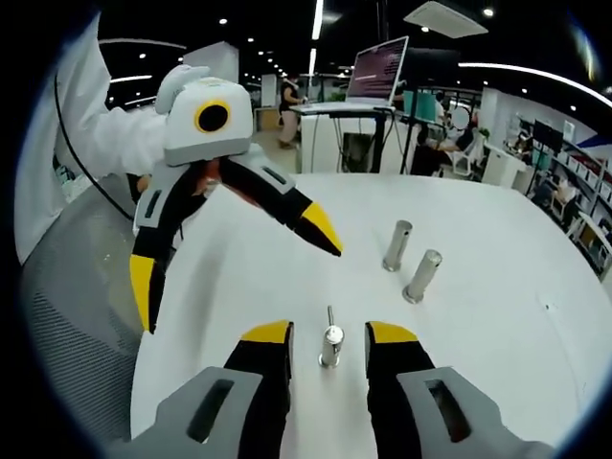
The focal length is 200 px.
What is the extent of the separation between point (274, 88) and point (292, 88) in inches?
85.41

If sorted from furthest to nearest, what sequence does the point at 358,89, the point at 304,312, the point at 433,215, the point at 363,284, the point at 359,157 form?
the point at 359,157 → the point at 358,89 → the point at 433,215 → the point at 363,284 → the point at 304,312

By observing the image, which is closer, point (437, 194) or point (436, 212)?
point (436, 212)

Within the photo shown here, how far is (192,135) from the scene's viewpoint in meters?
0.122

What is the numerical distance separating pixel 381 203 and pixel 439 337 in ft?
0.896

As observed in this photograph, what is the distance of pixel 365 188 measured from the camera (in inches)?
16.81

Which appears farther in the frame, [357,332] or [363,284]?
[363,284]

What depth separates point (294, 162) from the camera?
2820 mm

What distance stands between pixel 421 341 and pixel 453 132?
8.602 feet

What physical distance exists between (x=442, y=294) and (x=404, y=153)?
1800 mm

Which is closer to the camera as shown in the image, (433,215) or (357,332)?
(357,332)

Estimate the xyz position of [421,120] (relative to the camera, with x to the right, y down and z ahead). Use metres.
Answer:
(0.951, -0.928, 1.319)

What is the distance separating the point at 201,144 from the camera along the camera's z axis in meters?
0.132

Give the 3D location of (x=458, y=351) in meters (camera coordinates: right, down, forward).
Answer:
(0.154, 0.126, 0.136)

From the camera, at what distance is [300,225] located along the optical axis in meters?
0.168

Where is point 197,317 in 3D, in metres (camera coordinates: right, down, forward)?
(-0.121, 0.096, 0.186)

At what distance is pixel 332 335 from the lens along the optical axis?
11.4 centimetres

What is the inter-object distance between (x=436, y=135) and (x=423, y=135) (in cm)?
18.2

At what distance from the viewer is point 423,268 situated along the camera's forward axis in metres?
0.175

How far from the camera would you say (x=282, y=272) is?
242 mm

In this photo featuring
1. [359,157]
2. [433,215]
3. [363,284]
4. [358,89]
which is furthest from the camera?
[359,157]

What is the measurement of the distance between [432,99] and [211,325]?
6.247ft

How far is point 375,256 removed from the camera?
259 mm
